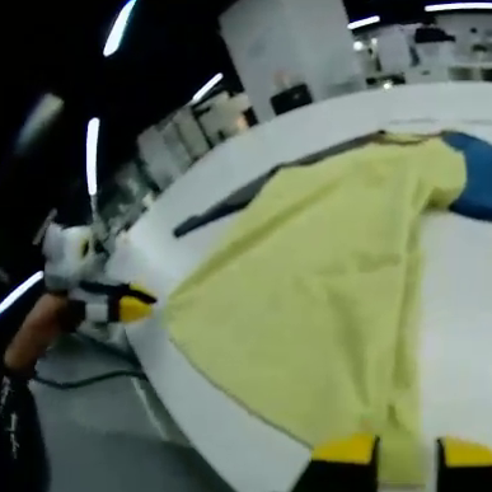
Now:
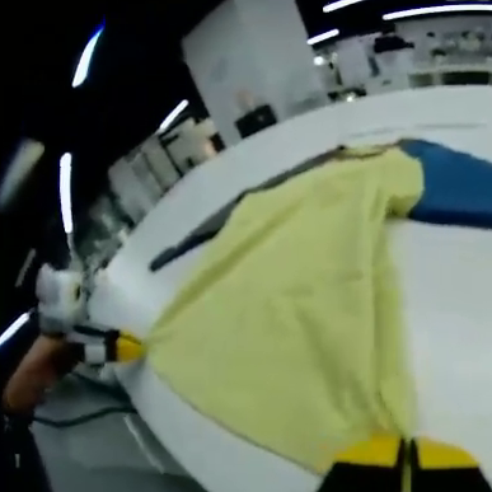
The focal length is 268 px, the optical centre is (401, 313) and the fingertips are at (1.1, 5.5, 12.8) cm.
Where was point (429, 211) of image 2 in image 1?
[471, 205]
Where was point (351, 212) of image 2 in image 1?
[391, 197]
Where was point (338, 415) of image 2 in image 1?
[358, 399]
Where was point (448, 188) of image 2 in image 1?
[491, 185]
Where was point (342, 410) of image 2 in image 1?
[362, 394]
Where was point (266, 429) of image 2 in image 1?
[280, 407]
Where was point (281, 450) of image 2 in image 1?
[293, 431]
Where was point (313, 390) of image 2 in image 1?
[335, 372]
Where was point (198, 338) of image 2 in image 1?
[220, 309]
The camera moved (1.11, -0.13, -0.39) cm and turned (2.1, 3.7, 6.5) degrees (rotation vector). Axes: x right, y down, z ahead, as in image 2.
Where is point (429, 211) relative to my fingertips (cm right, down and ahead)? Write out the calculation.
Match in image 1: (471, 205)
Lens distortion: too large to triangulate
Estimated depth ≈ 23.0 cm
Right of the camera ≈ 2.6 cm
Down from the camera ≈ -9.3 cm
Offset = (right, down, depth) - fingertips = (2.6, -9.3, 23.0) - (1.1, 5.5, 12.8) = (1.5, -14.8, 10.2) cm
Between the fingers? no
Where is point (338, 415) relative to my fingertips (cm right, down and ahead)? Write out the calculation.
Match in image 1: (358, 399)
Lens distortion: too large to triangulate
Estimated depth ≈ 13.5 cm
Right of the camera ≈ -3.4 cm
Down from the camera ≈ 5.5 cm
Offset = (right, down, depth) - fingertips = (-3.4, 5.5, 13.5) - (1.1, 5.5, 12.8) = (-4.5, 0.0, 0.7) cm
Between the fingers? maybe
